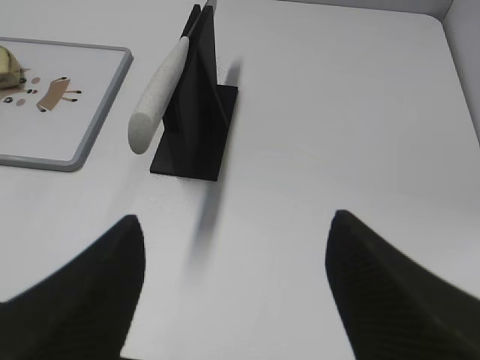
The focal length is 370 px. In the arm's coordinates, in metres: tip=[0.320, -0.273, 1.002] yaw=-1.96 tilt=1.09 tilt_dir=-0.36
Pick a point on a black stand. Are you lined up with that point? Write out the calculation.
Black stand: pixel (196, 112)
Spot straight below the gripper: below the image
Gap right in the image ≈ -0.046 m
Gap up in the image ≈ 0.237 m
Image right, in the arm's axes = (cos(yaw), sin(yaw)) = (cos(-1.96), sin(-1.96)) = (-0.379, -0.925)
Image up, in the arm's axes = (-sin(yaw), cos(yaw)) = (0.925, -0.379)
Move = gap right × image right + gap up × image up = -0.046 × (-0.379, -0.925) + 0.237 × (0.925, -0.379) = (0.237, -0.047) m
Goal = tip + move = (0.320, -0.273) + (0.237, -0.047) = (0.557, -0.320) m
Length of the move = √(0.237² + (-0.047)²) = 0.242 m
Lined up (within 0.02 m)? 0.242 ≥ 0.02, so no
